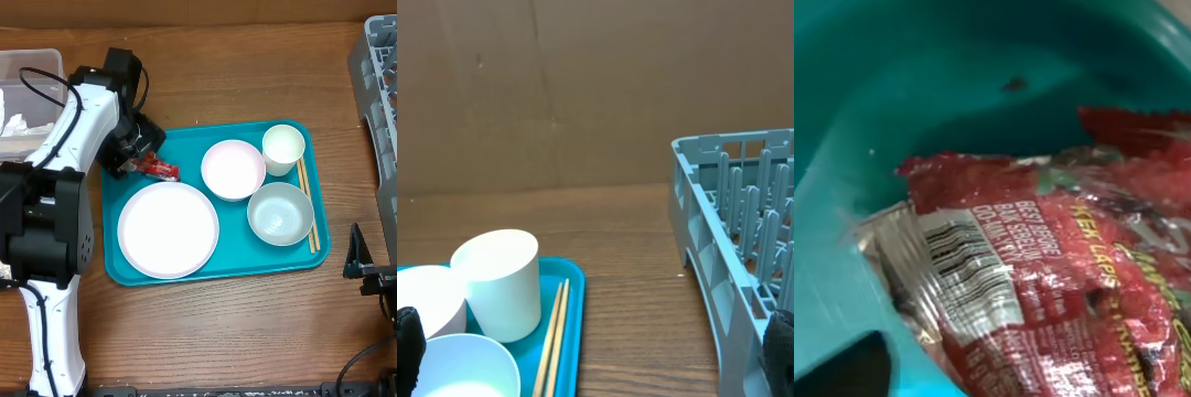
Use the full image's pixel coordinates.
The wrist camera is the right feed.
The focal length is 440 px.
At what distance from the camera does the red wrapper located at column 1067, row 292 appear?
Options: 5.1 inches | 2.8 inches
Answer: 2.8 inches
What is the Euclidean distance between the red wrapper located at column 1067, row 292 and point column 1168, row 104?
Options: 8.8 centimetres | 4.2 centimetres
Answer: 4.2 centimetres
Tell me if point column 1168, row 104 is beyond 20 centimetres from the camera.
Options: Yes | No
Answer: No
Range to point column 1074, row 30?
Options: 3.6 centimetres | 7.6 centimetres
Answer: 7.6 centimetres
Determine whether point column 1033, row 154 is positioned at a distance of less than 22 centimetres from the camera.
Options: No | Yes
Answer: Yes
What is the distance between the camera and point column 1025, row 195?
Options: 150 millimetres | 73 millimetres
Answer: 73 millimetres
